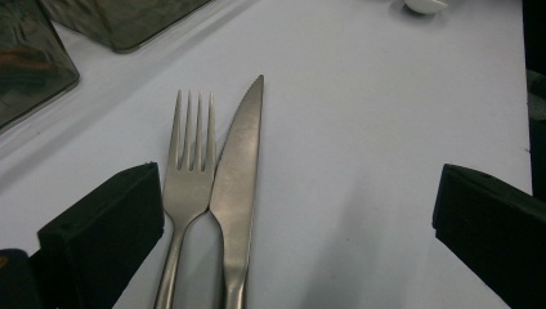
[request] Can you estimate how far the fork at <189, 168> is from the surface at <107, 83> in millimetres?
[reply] Best guess: 87 millimeters.
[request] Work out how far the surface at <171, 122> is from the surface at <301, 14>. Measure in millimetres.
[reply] Close to 160 millimeters.
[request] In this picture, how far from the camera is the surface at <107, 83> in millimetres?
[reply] Roughly 176 millimeters.
